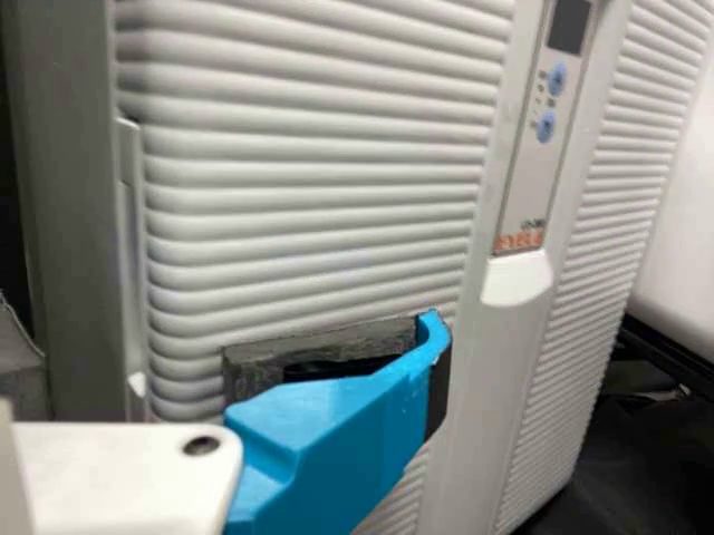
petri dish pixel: petri dish not found
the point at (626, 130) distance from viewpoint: 0.275 m
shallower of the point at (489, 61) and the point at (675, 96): the point at (489, 61)
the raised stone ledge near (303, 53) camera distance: no raised stone ledge visible
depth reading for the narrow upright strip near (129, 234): 0.155 m
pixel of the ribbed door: (325, 201)
